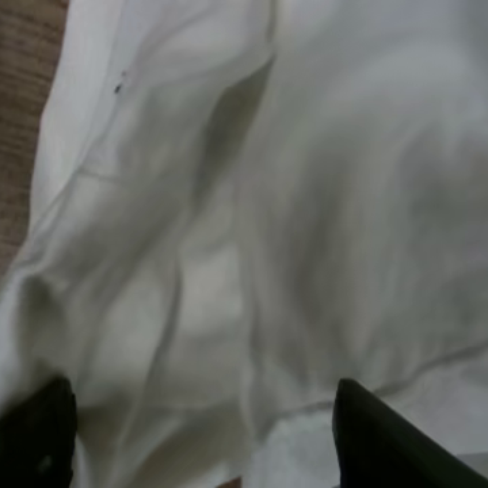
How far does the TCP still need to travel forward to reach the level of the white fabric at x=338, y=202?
3.0 centimetres.
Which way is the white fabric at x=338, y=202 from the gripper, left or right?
Right, judging by the image.
